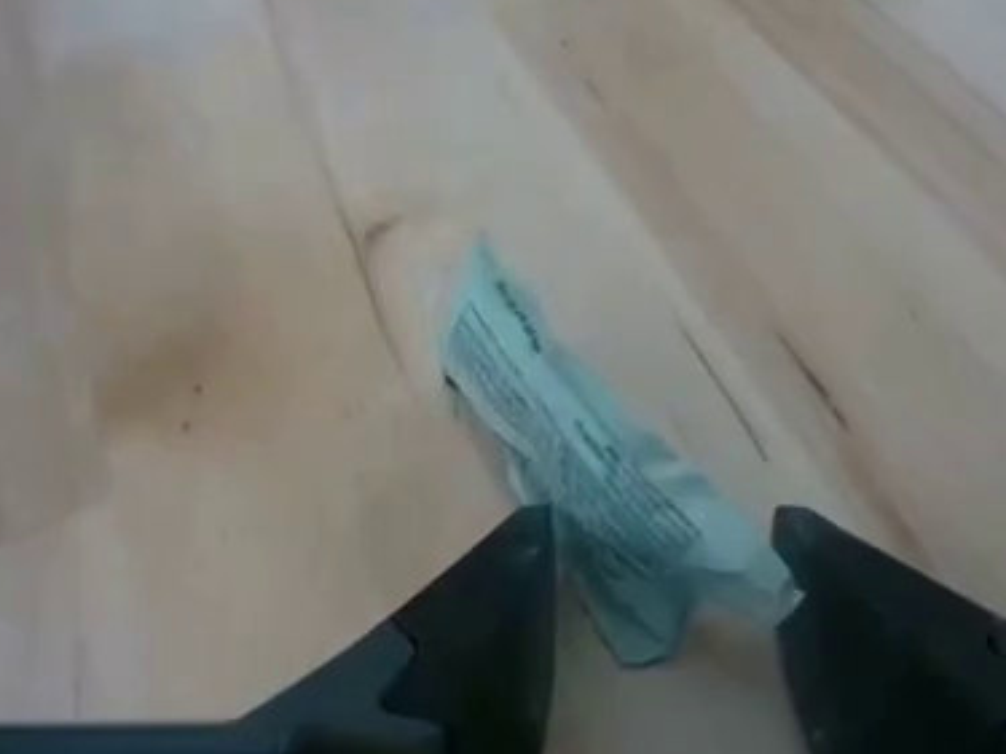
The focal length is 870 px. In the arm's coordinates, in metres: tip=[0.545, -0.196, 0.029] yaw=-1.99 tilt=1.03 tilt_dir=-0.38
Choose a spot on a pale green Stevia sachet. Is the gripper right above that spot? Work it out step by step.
Pale green Stevia sachet: pixel (594, 470)
Where the gripper would land: (667, 545)
Gap right in the picture ~ -0.009 m
Gap up in the picture ~ 0.003 m
Picture right, in the arm's axes = (cos(yaw), sin(yaw)) = (cos(-1.99), sin(-1.99)) = (-0.407, -0.913)
Picture up, in the arm's axes = (-sin(yaw), cos(yaw)) = (0.913, -0.407)
Move = gap right * picture right + gap up * picture up = -0.009 * (-0.407, -0.913) + 0.003 * (0.913, -0.407) = (0.006, 0.007) m
Target = tip + move = (0.545, -0.196) + (0.006, 0.007) = (0.551, -0.189) m
Distance to move = sqrt(0.006**2 + 0.007**2) = 0.009 m
Lined up (within 0.02 m)? 0.009 < 0.02, so yes
